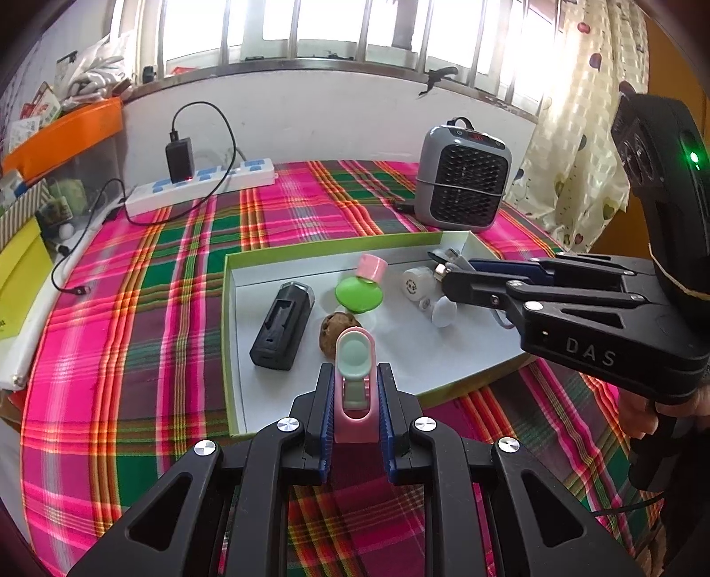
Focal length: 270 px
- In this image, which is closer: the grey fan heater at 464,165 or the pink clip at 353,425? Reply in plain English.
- The pink clip is nearer the lens.
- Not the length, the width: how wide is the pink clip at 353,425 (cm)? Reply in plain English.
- About 1.7 centimetres.
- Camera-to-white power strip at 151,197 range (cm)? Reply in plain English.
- It's about 30.8 centimetres away.
